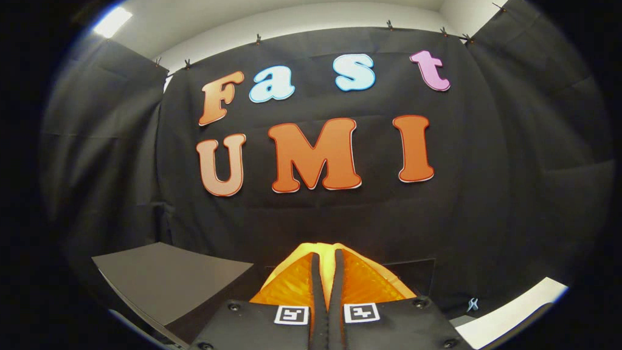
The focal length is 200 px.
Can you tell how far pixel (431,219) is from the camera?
approximately 0.724m
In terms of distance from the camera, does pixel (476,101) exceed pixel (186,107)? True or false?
false
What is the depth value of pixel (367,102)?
approximately 0.816m
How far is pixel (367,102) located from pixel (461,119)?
approximately 0.491m
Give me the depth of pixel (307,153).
approximately 0.833m
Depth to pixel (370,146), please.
approximately 0.791m
